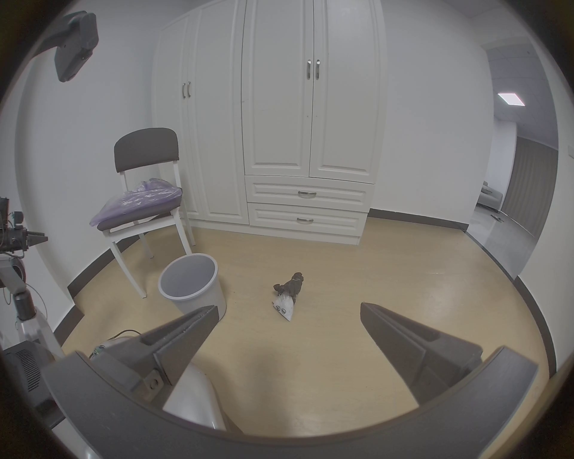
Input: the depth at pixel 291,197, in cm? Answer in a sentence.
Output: From the viewpoint of this photo, pixel 291,197 is 95.3 cm away.
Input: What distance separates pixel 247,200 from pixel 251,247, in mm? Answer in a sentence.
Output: A string stretched from pixel 247,200 to pixel 251,247 would measure 315 mm.
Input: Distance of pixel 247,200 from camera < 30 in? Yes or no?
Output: no
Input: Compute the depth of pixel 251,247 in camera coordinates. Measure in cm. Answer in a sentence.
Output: The camera is separated from pixel 251,247 by 102.8 cm.
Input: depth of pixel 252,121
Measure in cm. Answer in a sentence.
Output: Pixel 252,121 has a depth from the camera of 75.8 cm.
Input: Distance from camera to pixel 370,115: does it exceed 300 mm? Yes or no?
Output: yes
